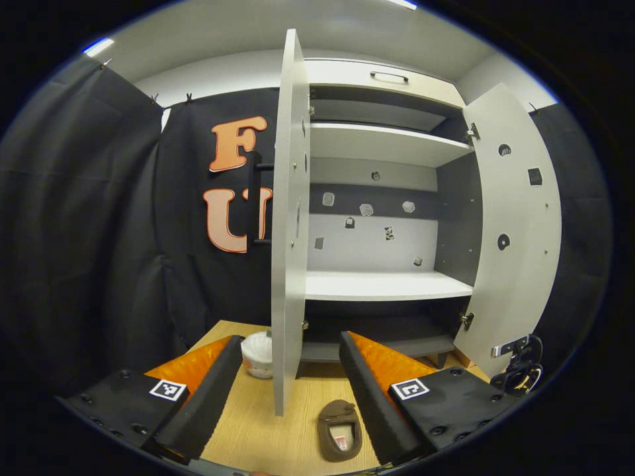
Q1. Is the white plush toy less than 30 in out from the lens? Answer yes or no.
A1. White plush toy not visible

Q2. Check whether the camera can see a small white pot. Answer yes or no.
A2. Yes

